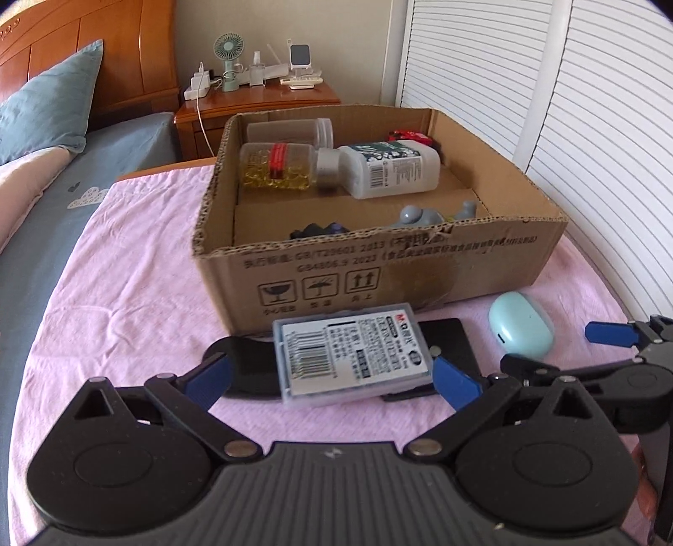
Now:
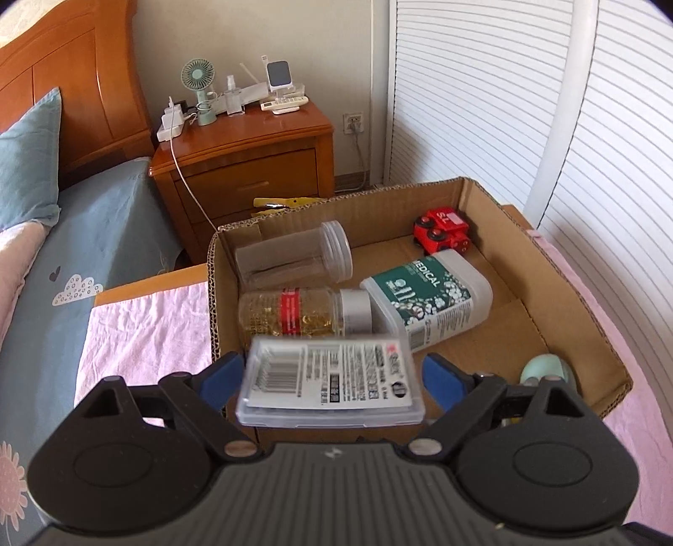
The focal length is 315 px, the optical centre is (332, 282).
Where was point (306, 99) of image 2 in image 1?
[321, 80]
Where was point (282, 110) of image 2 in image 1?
[298, 86]
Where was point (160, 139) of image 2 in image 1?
[186, 97]
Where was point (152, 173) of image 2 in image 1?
[175, 121]
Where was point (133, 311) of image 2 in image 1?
[150, 181]
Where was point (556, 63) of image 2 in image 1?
[537, 55]
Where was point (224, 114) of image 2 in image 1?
[246, 85]
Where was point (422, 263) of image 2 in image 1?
[386, 142]
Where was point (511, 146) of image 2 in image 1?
[497, 130]
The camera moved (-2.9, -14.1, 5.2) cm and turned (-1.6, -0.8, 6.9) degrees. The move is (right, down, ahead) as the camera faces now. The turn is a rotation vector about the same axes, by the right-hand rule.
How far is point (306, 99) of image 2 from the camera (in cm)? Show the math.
Match in image 1: (321, 80)
Lens distortion: too large to triangulate
Depth by eye: about 79.9 cm
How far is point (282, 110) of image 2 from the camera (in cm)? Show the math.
Match in image 1: (298, 86)
Lens distortion: too large to triangulate
Depth by eye: about 78.8 cm
